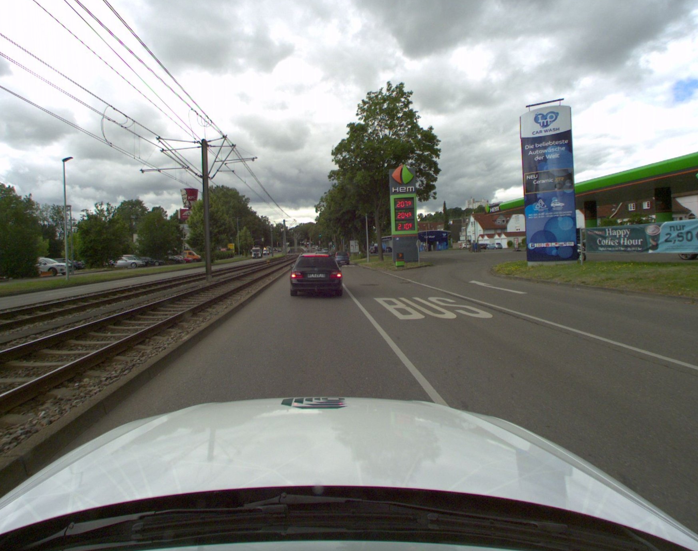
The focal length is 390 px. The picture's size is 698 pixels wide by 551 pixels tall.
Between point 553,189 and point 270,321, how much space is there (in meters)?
16.1

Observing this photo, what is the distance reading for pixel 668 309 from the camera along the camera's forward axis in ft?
29.7

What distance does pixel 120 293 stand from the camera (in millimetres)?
15085

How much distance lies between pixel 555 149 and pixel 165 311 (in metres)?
18.3

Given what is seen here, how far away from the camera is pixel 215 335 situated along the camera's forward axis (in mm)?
6894

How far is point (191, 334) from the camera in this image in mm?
6324

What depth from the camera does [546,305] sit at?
1026 cm

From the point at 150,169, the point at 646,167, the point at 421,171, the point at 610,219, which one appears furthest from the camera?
the point at 610,219

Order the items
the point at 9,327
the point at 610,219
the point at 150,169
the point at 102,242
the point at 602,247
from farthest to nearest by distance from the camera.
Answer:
the point at 610,219
the point at 102,242
the point at 150,169
the point at 602,247
the point at 9,327

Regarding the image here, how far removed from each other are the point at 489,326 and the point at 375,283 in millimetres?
10631

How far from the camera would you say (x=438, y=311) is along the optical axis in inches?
388

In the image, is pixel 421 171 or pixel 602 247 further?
pixel 421 171

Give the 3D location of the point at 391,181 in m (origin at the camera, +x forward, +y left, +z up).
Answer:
(31.34, -3.26, 7.54)

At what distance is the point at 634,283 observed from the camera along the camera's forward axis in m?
12.1

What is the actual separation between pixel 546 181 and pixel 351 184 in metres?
17.4

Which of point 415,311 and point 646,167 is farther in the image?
point 646,167

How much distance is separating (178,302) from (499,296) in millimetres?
9826

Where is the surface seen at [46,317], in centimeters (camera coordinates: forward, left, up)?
(872, 733, -100)

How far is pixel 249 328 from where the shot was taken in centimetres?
753

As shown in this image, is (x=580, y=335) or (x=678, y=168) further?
(x=678, y=168)

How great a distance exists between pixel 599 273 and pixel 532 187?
6526 mm

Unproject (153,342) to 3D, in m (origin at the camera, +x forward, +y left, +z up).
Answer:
(6.13, 3.22, -1.08)

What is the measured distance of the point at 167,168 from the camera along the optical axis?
18.6 meters
